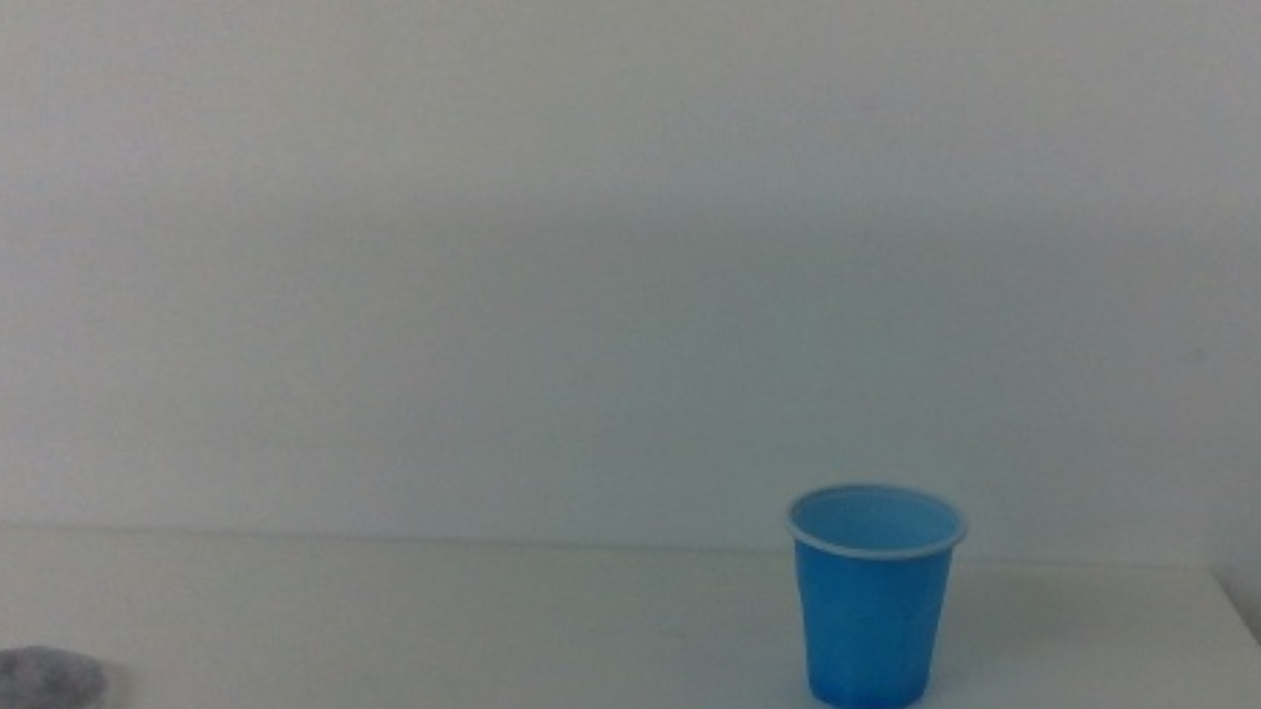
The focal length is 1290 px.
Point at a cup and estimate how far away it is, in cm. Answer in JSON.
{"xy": [876, 533], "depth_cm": 52.9}
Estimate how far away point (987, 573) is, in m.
0.658
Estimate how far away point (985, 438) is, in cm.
64.2
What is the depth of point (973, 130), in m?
0.584
